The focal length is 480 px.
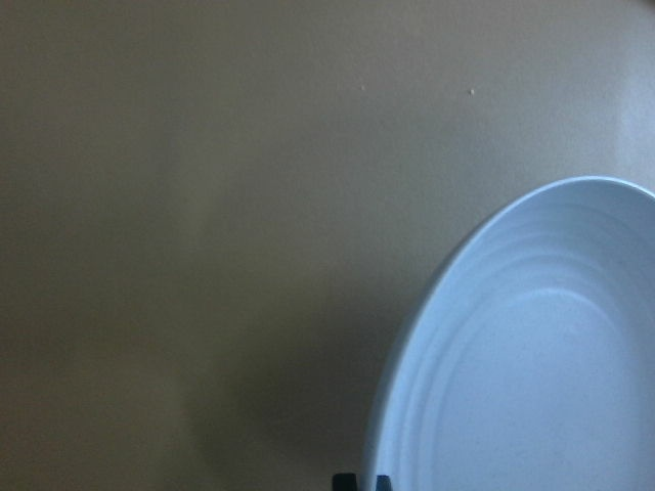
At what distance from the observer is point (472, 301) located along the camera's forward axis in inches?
7.08

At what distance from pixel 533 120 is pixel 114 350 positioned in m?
0.242

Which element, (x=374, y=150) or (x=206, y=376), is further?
(x=374, y=150)

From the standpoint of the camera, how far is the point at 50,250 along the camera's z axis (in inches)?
7.03

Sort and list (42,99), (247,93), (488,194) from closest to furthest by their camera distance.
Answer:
(42,99) < (247,93) < (488,194)

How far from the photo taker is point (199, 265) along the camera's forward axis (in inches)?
7.83

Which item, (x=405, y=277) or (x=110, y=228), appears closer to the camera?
(x=110, y=228)

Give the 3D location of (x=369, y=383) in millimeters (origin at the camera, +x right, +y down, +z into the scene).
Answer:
(20, 65, 228)

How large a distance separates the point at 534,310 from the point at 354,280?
0.258 feet

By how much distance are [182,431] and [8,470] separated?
6.2 centimetres

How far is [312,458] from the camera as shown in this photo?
217mm

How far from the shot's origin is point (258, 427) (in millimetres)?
207

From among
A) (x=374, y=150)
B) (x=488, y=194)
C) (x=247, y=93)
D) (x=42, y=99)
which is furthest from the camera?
(x=488, y=194)

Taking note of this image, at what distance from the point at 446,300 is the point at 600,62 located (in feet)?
0.696

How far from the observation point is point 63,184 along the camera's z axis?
0.181 m

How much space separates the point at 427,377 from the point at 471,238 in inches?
2.08

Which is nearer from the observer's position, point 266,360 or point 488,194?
point 266,360

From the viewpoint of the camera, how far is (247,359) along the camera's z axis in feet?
0.675

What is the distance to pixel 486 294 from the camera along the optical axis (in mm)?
183

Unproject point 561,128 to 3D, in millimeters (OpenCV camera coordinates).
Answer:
(135, -69, 275)

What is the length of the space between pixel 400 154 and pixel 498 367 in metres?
0.109

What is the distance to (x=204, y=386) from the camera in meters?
0.199

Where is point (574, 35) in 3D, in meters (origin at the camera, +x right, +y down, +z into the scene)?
(0.145, -0.126, 0.279)
